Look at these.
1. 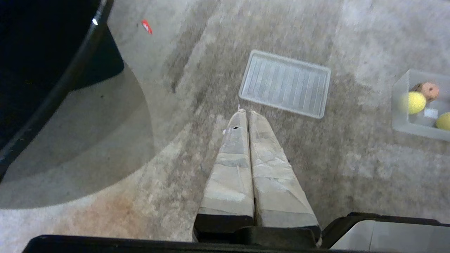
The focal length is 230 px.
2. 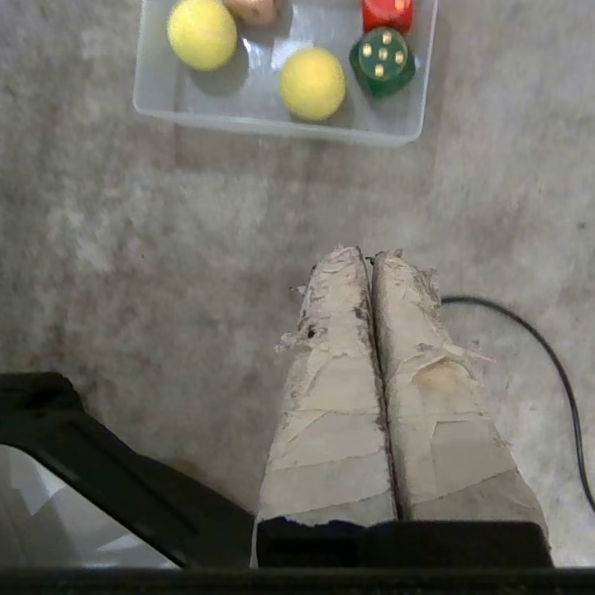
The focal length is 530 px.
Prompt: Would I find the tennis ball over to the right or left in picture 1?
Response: right

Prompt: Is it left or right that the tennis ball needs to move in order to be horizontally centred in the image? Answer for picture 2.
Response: right

